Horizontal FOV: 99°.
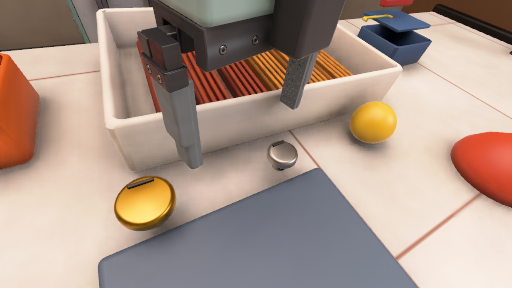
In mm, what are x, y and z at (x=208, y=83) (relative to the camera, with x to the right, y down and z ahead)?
(-64, -82, 298)

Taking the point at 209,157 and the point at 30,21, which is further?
the point at 30,21

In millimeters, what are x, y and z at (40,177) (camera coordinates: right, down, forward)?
(-213, 33, 218)

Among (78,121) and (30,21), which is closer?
(78,121)

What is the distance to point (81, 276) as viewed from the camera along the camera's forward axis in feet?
0.560

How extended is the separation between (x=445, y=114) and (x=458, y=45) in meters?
0.389

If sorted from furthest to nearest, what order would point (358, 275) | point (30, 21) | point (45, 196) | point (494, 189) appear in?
1. point (30, 21)
2. point (494, 189)
3. point (45, 196)
4. point (358, 275)

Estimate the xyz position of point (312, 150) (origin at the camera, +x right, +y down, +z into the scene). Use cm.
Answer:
(7.3, 0.8, 28.5)

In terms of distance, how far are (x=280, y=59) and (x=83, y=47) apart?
0.336m

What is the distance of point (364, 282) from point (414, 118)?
29.2cm

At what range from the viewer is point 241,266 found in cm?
17.2

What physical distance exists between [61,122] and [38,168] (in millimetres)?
67

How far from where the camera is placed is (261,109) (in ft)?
0.803

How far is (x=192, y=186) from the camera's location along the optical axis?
232 millimetres

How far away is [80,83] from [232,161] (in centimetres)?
25.4

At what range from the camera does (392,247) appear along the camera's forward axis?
0.215m

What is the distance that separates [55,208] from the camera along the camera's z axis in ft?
0.659

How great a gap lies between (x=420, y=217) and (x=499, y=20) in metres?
1.983

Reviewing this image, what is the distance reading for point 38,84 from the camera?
0.304m

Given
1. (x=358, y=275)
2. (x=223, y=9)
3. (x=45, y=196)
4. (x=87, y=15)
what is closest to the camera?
(x=223, y=9)

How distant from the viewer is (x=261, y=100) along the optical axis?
0.768 feet

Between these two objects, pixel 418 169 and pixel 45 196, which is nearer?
pixel 45 196

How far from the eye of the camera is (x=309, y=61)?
0.193 m
